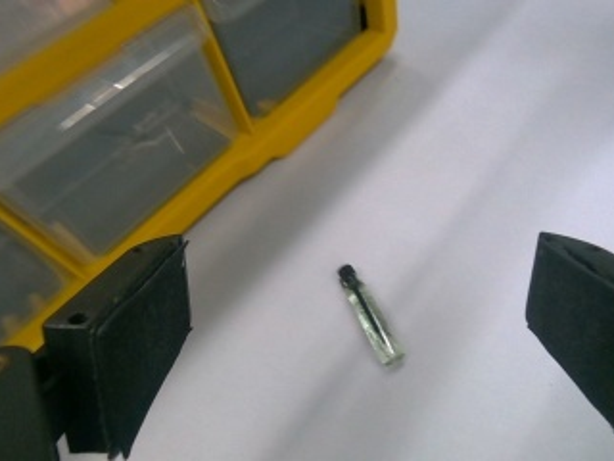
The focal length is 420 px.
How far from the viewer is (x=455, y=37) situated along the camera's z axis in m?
0.303

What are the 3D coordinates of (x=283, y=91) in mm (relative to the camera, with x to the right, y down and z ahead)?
(-15, -87, 260)

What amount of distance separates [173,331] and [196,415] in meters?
0.117

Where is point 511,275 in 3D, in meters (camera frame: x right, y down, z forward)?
(0.095, 0.021, 0.191)

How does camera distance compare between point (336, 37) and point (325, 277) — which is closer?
point (325, 277)

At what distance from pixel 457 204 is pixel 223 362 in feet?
0.469

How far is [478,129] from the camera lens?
246 millimetres

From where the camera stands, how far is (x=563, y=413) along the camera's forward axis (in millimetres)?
155

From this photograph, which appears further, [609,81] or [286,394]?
[609,81]

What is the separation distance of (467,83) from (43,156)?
24.5 cm

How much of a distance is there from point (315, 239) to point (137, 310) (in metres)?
0.157

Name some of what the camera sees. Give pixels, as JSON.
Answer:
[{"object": "tiny glass vial", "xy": [371, 315]}]

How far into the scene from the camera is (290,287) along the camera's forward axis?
21.3 centimetres

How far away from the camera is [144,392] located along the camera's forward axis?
77 mm

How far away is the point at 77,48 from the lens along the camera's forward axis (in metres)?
0.162

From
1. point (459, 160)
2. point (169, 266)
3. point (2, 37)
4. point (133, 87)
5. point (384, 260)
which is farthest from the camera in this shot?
point (459, 160)

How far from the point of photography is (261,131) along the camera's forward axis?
252 millimetres

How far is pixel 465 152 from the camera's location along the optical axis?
23.8cm
